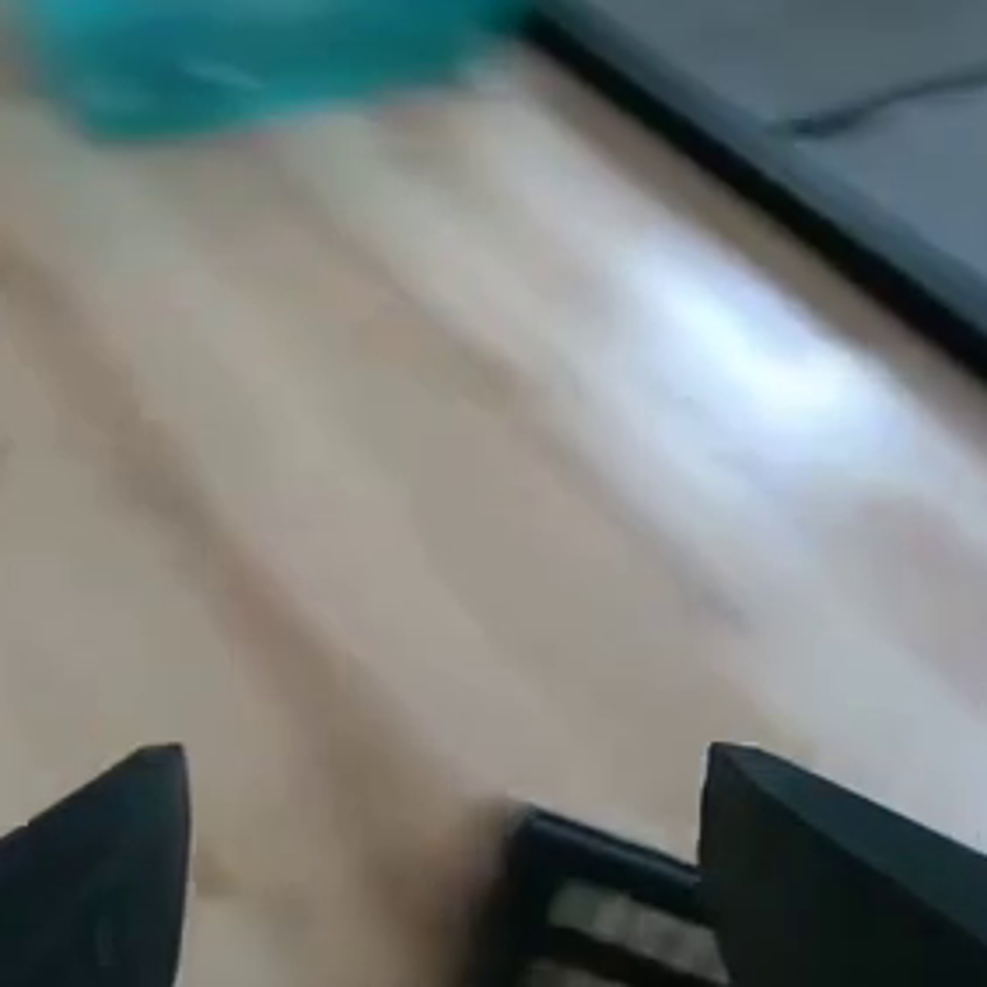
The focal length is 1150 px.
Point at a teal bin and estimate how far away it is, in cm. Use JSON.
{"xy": [166, 57], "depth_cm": 39.3}
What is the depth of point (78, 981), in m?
0.076
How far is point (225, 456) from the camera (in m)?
0.315
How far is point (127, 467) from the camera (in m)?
0.311
